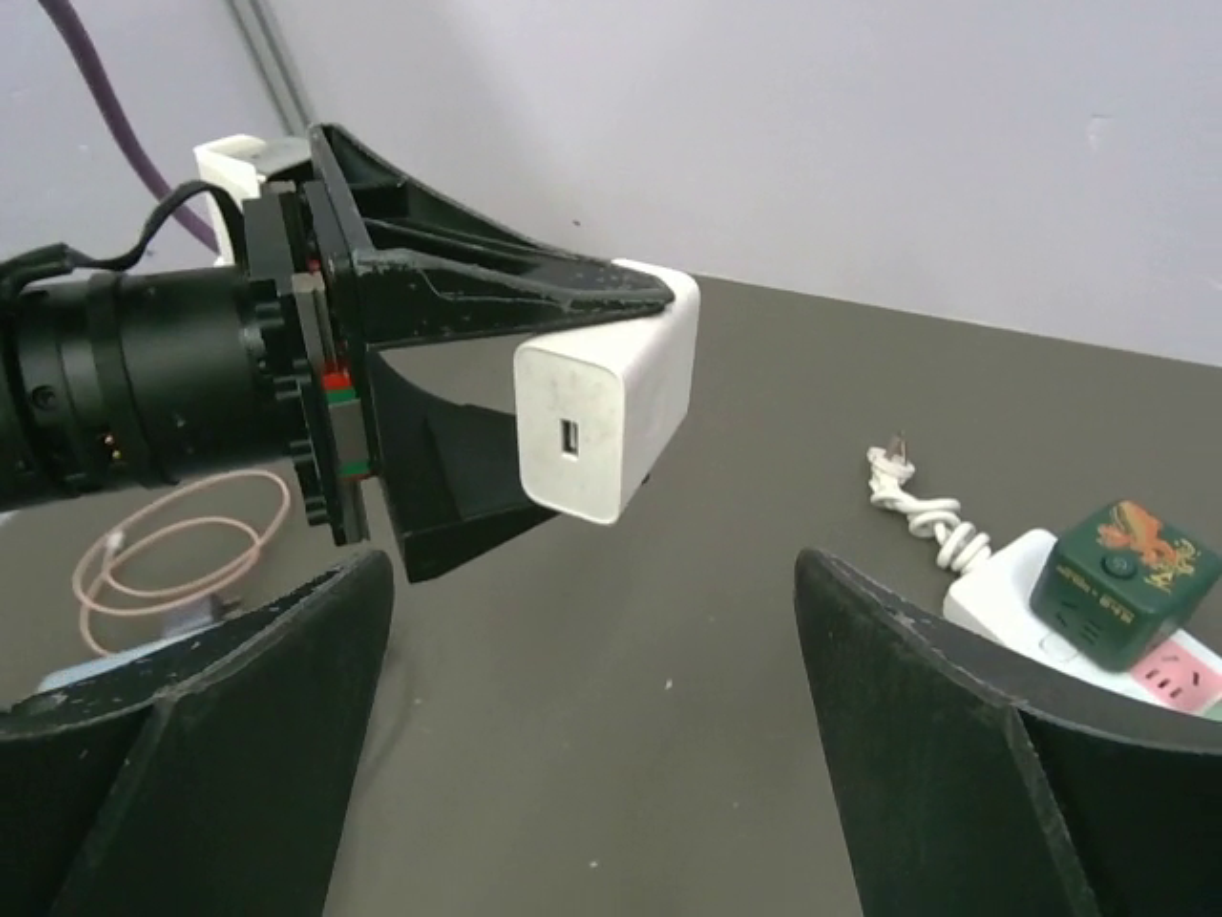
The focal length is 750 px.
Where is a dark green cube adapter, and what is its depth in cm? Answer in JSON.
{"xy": [1127, 577], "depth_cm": 35.3}
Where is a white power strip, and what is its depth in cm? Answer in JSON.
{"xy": [1177, 677], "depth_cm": 37.5}
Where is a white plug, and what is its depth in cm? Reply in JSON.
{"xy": [604, 390], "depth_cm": 18.4}
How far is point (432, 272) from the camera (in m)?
0.167
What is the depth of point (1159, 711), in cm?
7.6
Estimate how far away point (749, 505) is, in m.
0.530
